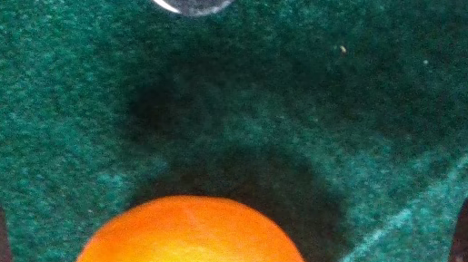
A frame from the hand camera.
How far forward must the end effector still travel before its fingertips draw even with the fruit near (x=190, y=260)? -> The fruit near (x=190, y=260): 0.2 in.
